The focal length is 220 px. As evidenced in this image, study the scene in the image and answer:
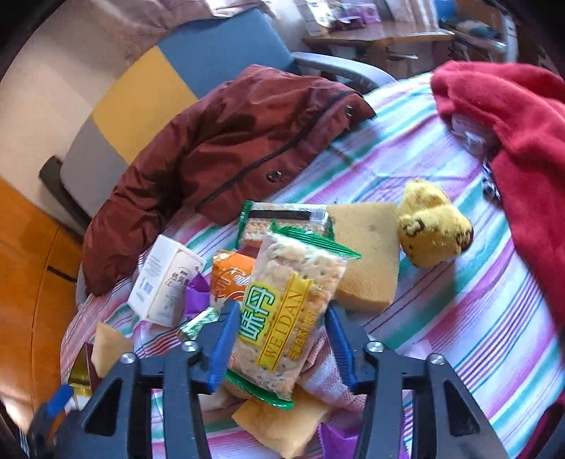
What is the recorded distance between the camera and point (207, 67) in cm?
51.9

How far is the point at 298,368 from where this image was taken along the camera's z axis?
104mm

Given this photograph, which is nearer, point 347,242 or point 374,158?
point 347,242

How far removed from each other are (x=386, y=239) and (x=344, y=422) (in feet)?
0.469

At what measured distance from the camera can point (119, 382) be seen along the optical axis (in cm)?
4.9

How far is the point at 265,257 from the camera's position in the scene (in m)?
0.116

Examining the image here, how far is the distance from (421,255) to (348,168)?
0.468ft

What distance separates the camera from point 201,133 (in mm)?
251

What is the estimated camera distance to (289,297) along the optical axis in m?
0.107

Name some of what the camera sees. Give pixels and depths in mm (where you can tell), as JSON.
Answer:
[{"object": "wafer packet", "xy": [283, 219], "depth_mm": 211}, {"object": "orange packet", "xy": [230, 275], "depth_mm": 160}, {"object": "yellow plush toy", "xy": [433, 226], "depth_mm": 109}, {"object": "white carton", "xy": [166, 279], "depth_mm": 209}, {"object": "yellow sponge", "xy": [367, 254], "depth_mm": 131}, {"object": "clear cracker packet", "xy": [286, 307]}]

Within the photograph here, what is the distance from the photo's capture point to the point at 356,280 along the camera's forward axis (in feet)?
0.407

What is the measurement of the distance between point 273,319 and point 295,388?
6.3cm

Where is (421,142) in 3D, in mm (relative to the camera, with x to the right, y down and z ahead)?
(169, -127, 201)

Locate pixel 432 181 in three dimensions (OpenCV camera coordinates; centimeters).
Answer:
(15.7, -6.8, 17.8)

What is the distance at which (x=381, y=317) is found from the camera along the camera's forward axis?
0.500 ft

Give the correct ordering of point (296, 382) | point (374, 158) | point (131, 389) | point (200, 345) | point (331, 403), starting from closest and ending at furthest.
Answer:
point (131, 389) → point (200, 345) → point (331, 403) → point (296, 382) → point (374, 158)

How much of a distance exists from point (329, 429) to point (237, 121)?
1.041 ft
